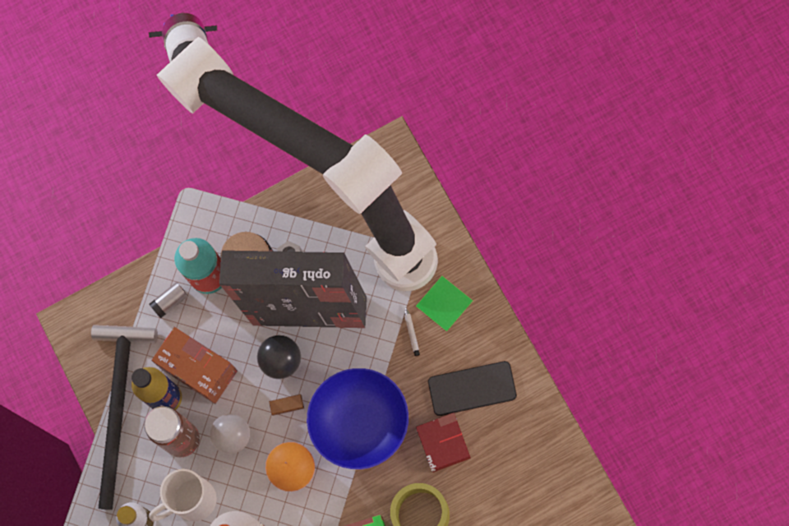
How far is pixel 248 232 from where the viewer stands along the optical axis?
10.116 feet

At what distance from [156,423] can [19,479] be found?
1.753ft

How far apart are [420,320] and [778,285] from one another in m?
1.131

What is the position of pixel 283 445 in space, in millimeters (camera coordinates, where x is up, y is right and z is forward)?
(-300, -182, 3017)

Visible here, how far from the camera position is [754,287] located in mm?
3931

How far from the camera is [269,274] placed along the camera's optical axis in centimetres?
285.5

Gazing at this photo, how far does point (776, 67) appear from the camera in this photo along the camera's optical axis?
405.3 cm

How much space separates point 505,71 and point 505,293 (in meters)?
0.515

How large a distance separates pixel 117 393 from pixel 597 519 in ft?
2.730

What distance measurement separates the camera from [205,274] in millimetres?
3056

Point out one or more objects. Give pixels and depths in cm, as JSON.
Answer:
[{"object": "phone", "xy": [472, 388], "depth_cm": 306.1}, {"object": "block", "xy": [286, 404], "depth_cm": 308.1}]

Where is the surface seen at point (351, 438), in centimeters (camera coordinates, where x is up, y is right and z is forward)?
(-29.4, -7.2, 306.5)

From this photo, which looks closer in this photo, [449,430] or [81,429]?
[449,430]

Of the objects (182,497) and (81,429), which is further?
(81,429)

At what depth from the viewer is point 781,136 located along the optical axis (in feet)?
13.160

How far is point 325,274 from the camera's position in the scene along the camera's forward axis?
2.845m

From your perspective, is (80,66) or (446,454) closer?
(446,454)

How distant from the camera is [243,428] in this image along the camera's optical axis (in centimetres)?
303.9
